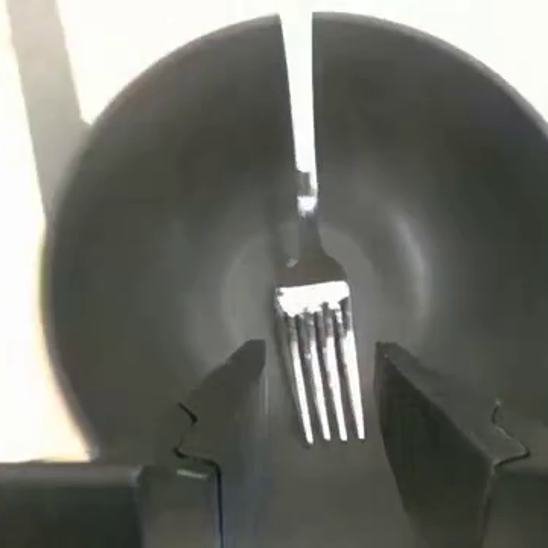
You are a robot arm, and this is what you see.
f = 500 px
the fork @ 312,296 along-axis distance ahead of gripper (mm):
80
